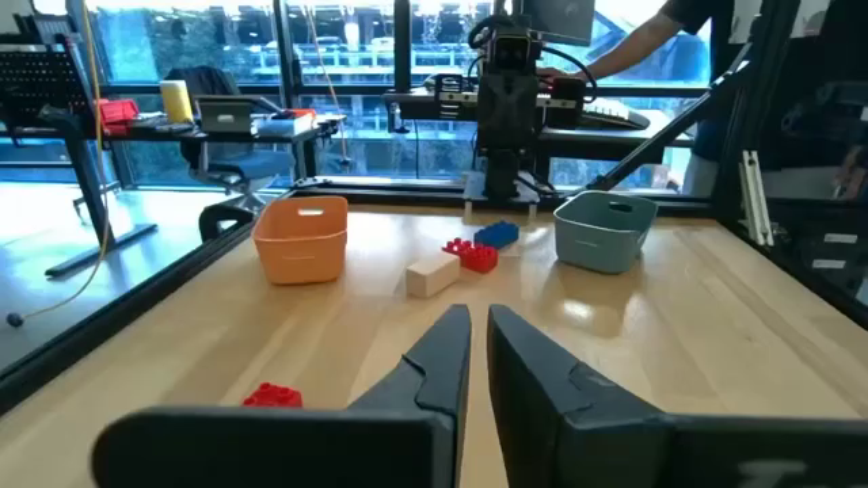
(1) To bring the red block seen at (273, 395) to the middle of the view, should the viewport pan left or right?
Solution: left
(2) Moving rightward in the image from the beige block seen at (431, 273), is the gripper heading toward or away from the red block seen at (273, 395)?
Solution: away from
